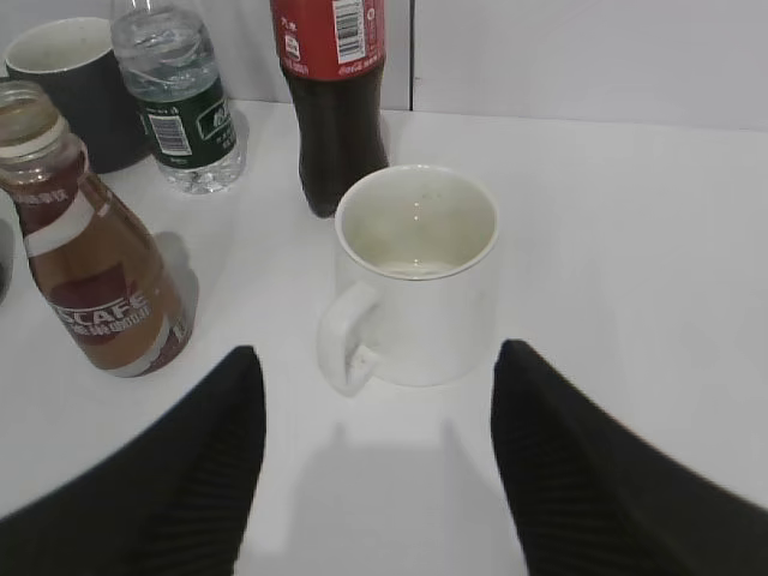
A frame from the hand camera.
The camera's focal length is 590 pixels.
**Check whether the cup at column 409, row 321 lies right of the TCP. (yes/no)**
Yes

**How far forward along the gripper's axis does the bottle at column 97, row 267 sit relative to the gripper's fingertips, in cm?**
About 14.1 cm along the axis.

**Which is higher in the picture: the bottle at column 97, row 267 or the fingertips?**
The bottle at column 97, row 267 is higher in the picture.

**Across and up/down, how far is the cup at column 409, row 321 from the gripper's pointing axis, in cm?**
Aligning the claw with the cup at column 409, row 321 in the gripper's own frame takes 1.5 cm to the right and 6.1 cm down.

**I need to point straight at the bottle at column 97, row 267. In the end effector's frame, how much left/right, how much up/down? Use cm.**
You'd move 12.2 cm to the left and 3.5 cm down.

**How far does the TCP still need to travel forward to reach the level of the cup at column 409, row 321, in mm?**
Still 134 mm.

